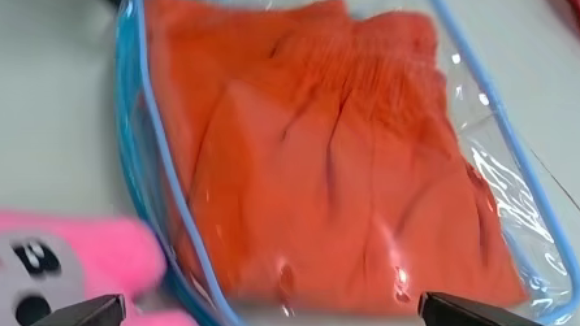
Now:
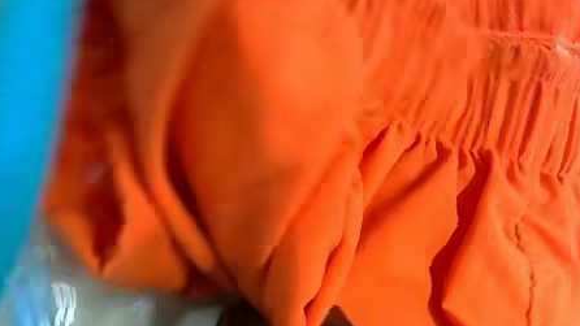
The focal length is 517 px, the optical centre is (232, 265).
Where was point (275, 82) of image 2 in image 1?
[297, 247]
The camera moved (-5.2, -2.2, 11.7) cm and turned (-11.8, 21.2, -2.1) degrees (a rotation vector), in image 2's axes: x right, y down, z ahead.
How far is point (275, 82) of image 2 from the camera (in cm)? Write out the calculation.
Match in image 1: (297, 247)
Lens distortion: small
With the camera's turn undone = (297, 247) rotated by (11.8, -21.2, 2.1) degrees = (104, 134)
Shift in x = 104 - 275 = -171 px
Pixels from centre = 104 - 232 = -128 px
Depth = (focal length * move right - pixels from centre * move ahead) / shift = (517 * (-5.2) - (-128) * 11.7) / (-171) = (-2688.4 - (-1497.6)) / (-171) = -1190.8 / (-171) = 7.0 cm
